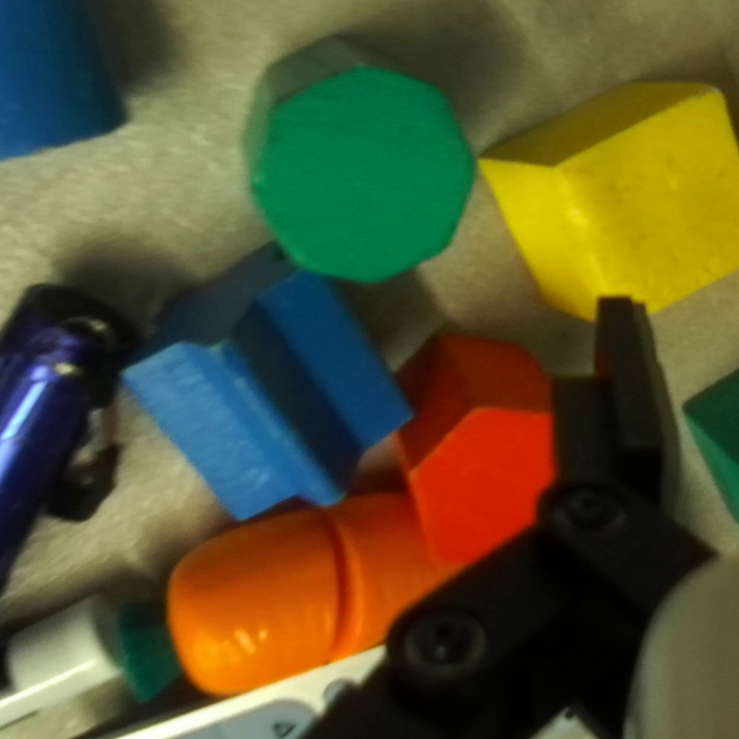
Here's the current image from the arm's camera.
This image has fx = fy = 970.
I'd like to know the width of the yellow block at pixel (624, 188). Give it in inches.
2.0
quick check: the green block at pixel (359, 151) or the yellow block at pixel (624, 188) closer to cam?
green block
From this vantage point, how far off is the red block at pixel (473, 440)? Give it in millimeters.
189
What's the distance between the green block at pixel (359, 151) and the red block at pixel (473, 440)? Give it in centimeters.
6.1
